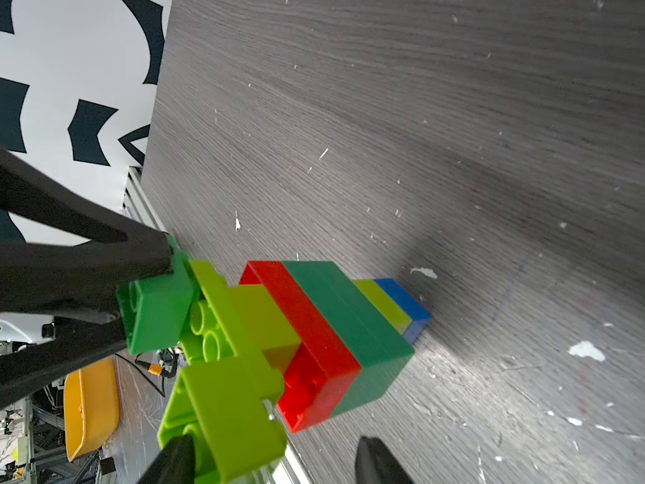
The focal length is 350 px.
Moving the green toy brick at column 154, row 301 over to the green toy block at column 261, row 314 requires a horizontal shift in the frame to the right.
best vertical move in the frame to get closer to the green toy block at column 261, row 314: up
